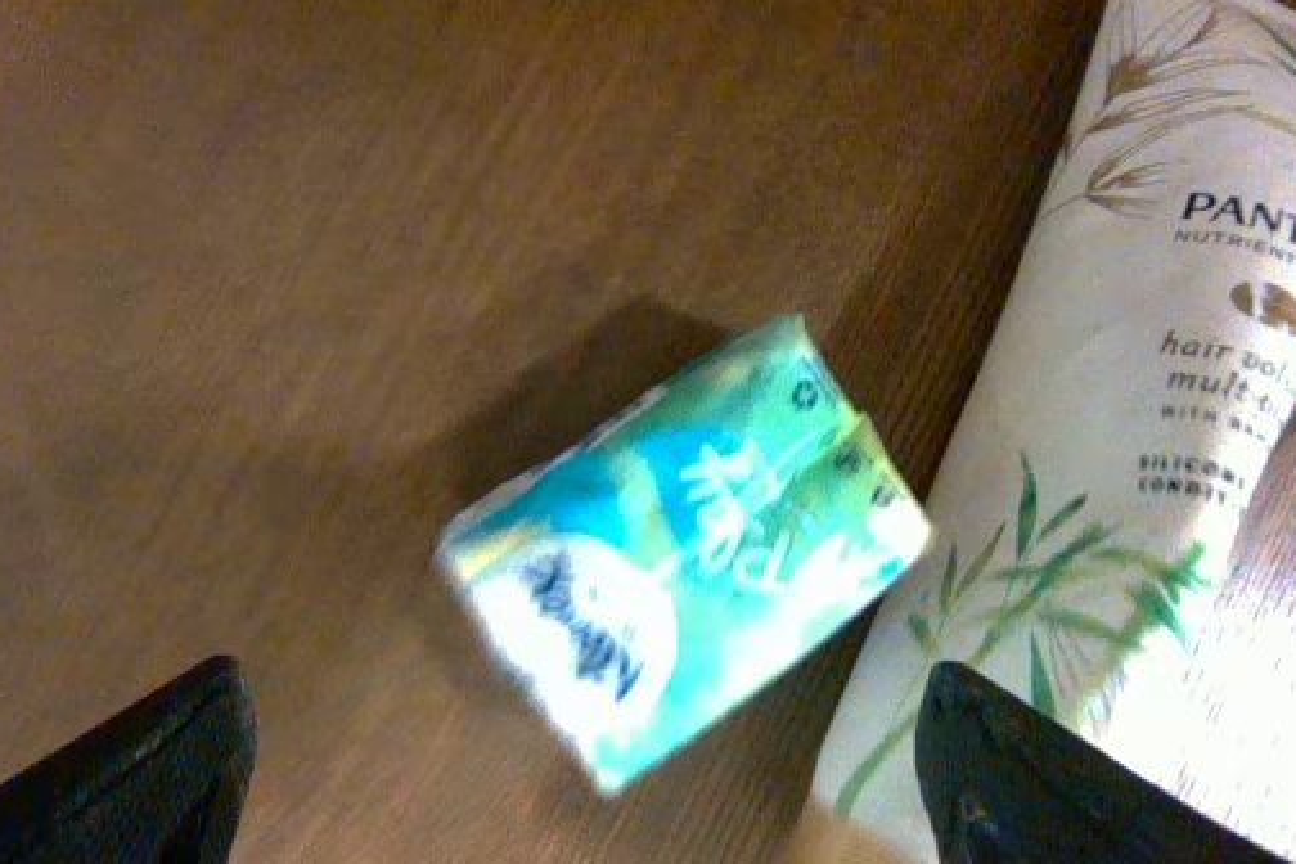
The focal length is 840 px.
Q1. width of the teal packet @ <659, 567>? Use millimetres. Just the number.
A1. 52

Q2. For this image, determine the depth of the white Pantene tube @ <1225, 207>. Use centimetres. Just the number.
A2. 15.0

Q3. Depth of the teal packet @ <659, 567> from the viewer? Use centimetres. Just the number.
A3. 14.1

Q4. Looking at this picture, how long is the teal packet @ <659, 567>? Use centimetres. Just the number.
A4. 7.7

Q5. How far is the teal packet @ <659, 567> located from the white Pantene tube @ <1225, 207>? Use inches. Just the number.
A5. 4.8

